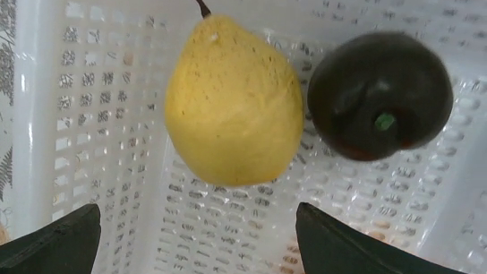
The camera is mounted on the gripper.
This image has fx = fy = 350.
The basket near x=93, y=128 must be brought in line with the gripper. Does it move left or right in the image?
Right.

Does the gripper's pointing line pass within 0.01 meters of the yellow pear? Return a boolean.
False

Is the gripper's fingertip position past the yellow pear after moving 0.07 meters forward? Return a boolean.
True

